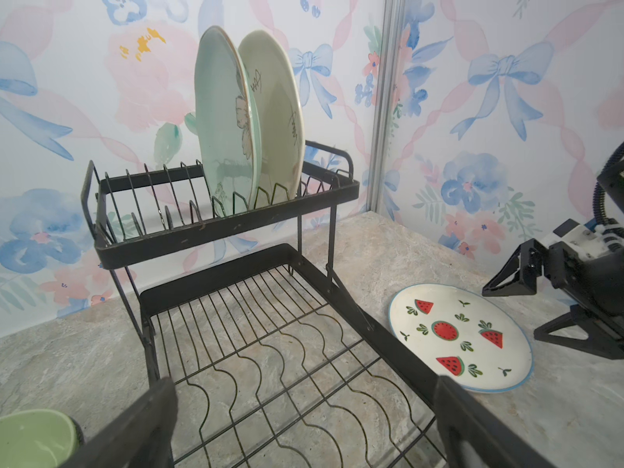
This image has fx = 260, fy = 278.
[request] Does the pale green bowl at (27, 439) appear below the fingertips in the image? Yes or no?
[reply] Yes.
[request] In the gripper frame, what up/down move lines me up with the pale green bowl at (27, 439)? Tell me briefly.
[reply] The gripper should go 0.17 metres down.
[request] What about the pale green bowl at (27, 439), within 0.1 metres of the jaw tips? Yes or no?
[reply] No.
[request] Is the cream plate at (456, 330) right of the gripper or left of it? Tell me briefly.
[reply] Looks like right.
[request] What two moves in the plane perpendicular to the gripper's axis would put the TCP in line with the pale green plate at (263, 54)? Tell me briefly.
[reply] It's 0.04 metres left and 0.13 metres up.
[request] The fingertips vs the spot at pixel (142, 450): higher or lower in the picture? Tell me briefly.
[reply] The fingertips are higher in the picture.
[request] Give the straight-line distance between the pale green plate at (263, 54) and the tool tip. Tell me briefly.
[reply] roughly 0.31 metres
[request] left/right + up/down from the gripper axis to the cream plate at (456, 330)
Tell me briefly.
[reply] The gripper should go 0.25 metres right and 0.23 metres down.
